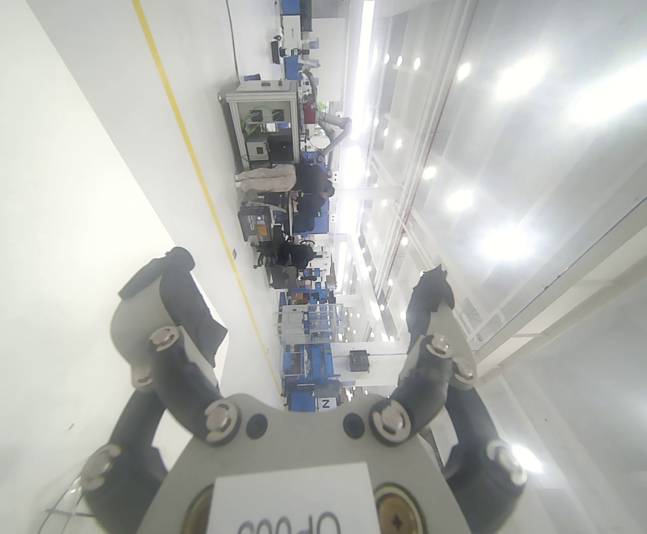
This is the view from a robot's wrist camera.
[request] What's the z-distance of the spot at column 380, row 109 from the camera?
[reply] 5.61 m
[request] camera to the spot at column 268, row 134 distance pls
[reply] 3.10 m
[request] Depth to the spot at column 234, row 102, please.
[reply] 2.70 m
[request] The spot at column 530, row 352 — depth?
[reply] 3.69 m
